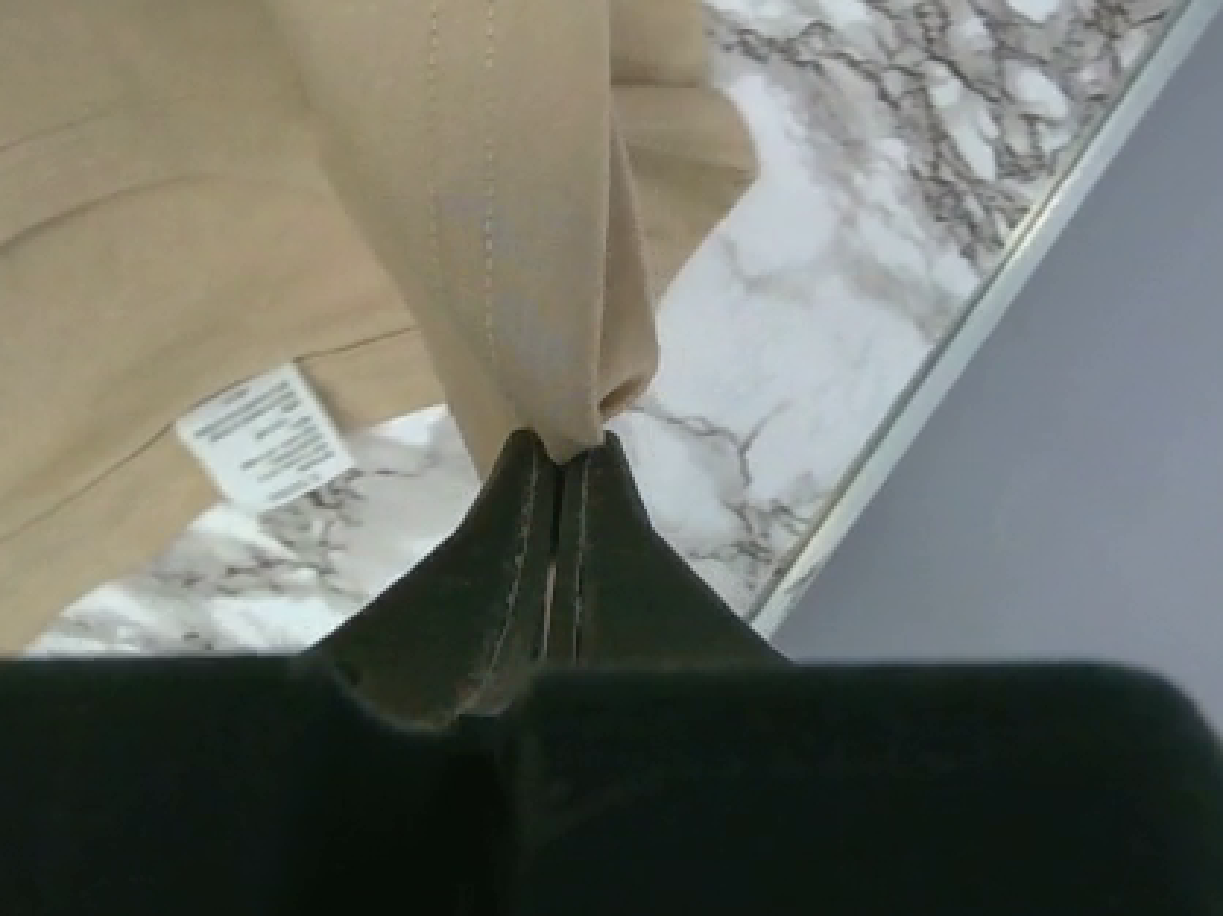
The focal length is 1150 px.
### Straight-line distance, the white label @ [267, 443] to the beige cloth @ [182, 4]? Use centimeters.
That's roughly 10.6cm.

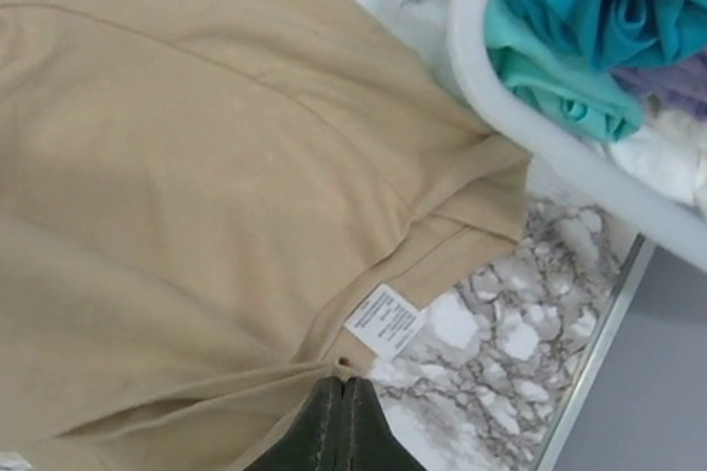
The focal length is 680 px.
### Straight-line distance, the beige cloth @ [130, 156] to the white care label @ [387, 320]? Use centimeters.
That's roughly 14.4cm.

